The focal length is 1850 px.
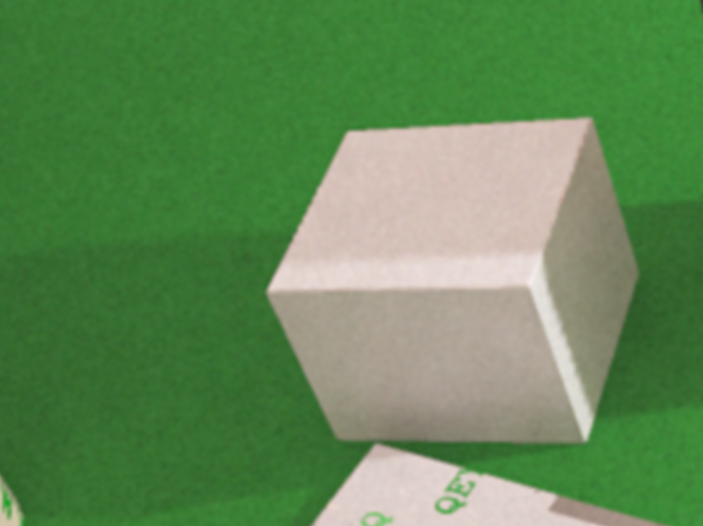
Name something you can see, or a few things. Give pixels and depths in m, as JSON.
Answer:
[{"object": "box", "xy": [459, 282], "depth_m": 0.622}]

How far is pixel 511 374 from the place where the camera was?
0.64 metres

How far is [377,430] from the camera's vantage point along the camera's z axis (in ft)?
2.26

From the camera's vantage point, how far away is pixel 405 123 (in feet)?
2.78

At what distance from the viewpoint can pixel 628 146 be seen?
2.556 feet

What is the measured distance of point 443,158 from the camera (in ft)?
2.23

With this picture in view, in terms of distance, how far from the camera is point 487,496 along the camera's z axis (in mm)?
640

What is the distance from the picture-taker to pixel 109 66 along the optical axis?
3.191 feet
